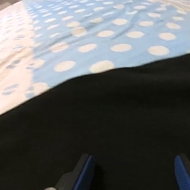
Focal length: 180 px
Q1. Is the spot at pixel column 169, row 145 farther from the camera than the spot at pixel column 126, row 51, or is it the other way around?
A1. The spot at pixel column 126, row 51.

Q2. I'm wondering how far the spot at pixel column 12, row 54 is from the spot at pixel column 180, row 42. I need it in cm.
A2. 31.1 cm.

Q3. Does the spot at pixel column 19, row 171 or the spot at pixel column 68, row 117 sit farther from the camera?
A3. The spot at pixel column 68, row 117.

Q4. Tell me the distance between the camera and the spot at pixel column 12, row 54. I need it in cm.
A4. 32.2 cm.

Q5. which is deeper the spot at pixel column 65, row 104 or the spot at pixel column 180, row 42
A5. The spot at pixel column 180, row 42.

